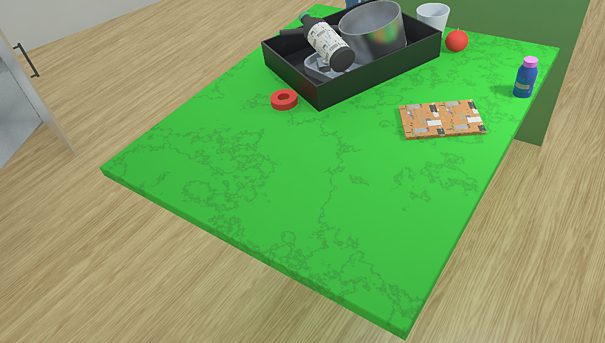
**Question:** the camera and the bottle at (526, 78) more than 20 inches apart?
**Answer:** yes

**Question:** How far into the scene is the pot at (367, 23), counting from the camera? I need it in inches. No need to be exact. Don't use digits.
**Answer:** fifty-one inches

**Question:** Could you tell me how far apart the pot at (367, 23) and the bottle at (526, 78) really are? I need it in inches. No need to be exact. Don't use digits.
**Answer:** nineteen inches

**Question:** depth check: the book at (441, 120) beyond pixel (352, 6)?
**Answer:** no

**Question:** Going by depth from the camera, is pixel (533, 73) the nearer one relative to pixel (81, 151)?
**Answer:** yes

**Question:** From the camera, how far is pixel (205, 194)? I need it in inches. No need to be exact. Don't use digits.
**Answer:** thirty-eight inches

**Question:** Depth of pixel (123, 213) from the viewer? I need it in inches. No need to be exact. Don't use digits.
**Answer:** seventy-two inches

